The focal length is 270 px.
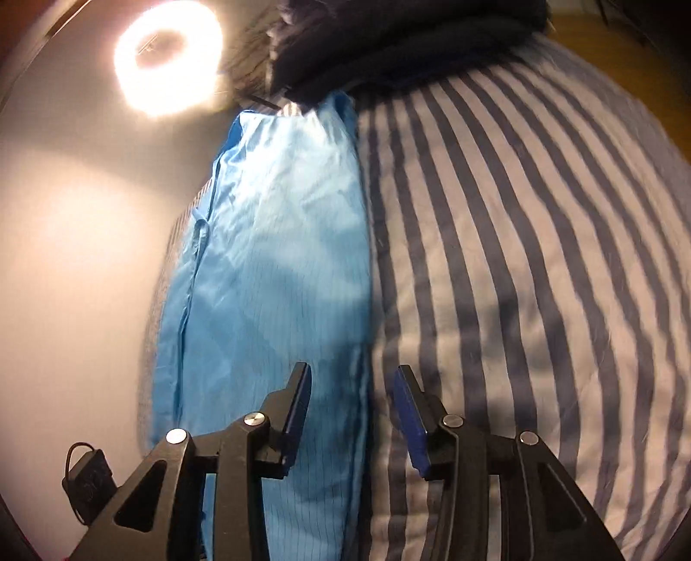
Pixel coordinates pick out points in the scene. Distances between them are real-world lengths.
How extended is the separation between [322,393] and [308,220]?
0.440ft

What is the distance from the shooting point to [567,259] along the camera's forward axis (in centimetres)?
9.7

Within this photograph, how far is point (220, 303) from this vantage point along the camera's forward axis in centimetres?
27.9

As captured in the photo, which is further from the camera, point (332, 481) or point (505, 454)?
point (332, 481)

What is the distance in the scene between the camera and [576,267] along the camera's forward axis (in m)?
0.094

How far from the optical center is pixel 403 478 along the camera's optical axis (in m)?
0.117

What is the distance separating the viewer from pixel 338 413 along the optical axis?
0.141 meters

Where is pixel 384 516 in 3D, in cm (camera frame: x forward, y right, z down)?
(11.4, 2.1, 12.8)

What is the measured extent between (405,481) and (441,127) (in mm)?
241

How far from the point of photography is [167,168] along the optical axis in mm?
701

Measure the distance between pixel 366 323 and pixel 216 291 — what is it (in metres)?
0.222

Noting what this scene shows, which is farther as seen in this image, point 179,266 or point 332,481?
point 179,266

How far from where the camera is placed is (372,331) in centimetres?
16.2

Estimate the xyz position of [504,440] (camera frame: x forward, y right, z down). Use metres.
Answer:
(0.068, 0.052, 0.049)

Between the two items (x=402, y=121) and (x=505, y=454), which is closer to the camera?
(x=505, y=454)

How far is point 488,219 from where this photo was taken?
0.431 feet

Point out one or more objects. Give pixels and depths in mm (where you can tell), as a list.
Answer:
- striped cover (518, 268): 114 mm
- bright ring light (166, 56)

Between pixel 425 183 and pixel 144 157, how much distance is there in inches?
37.74
